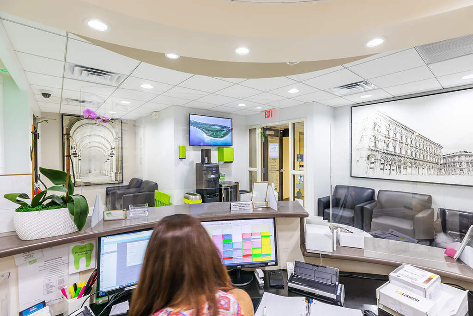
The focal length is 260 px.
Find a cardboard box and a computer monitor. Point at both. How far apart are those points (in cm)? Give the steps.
Cardboard box: pixel (416, 281), depth ≈ 121.4 cm
Computer monitor: pixel (244, 244), depth ≈ 148.5 cm
Gap in the image plane ≈ 80.4 cm
Depth gap = 148.5 − 121.4 = 27.1 cm
Straight-line distance = √(gap in the image plane² + depth gap²) = √(80.4² + 27.1²) = 84.8 cm
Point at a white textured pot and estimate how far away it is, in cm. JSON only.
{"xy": [43, 223], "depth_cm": 117.6}
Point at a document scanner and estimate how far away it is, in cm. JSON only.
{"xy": [317, 282], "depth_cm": 135.0}
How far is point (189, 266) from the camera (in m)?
0.89
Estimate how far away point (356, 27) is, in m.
1.50
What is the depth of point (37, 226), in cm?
116.3
